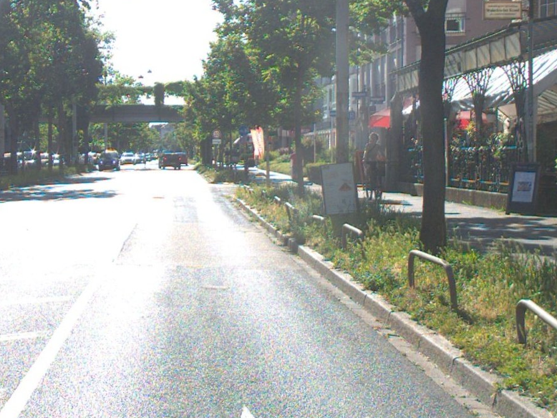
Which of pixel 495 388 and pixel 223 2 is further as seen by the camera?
pixel 223 2

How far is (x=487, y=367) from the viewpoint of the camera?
7.21 meters

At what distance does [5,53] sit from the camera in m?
46.8

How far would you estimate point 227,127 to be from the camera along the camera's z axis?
206 ft

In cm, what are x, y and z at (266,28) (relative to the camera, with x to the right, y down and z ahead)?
(-29, -427, 2486)

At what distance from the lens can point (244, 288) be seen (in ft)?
39.9

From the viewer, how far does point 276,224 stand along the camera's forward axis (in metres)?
20.9

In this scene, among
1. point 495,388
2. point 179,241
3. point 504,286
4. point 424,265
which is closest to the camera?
point 495,388

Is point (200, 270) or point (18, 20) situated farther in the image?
point (18, 20)

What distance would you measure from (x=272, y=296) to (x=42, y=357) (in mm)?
4577

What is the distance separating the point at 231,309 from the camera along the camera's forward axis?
34.5 ft

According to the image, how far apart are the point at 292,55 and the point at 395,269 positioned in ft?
44.2

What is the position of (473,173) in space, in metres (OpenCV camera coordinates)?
(4.71, -0.82, 24.87)

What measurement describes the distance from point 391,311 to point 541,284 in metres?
1.43

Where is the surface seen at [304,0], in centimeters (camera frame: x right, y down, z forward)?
(61, -468, 2363)

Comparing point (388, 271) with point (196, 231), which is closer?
point (388, 271)

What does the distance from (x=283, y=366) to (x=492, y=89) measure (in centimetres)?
1834

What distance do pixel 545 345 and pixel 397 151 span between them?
25.5 m

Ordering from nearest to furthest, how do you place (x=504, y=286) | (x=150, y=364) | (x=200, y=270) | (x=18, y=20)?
(x=150, y=364), (x=504, y=286), (x=200, y=270), (x=18, y=20)

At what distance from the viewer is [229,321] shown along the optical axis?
9628 millimetres

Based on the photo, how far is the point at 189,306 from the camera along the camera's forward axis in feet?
34.2

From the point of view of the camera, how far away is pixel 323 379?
7250 mm

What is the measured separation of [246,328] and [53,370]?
8.08 ft
